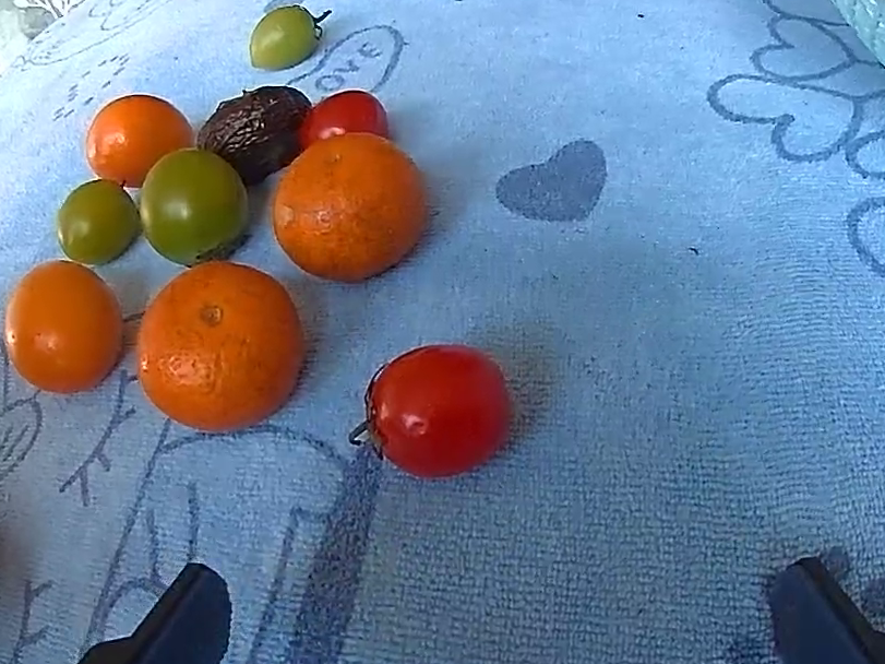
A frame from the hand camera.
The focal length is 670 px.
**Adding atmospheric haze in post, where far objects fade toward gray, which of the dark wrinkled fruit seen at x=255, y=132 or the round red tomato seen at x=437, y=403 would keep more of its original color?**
the round red tomato

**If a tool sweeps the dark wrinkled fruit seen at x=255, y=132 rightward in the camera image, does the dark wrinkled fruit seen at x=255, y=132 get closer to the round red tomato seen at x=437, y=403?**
yes

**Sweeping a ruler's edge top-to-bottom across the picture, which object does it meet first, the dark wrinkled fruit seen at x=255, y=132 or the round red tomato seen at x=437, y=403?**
the dark wrinkled fruit

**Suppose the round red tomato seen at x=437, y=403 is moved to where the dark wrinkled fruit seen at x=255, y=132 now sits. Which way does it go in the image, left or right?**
left

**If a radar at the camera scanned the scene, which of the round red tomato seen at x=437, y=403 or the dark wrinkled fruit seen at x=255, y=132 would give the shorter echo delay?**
the round red tomato

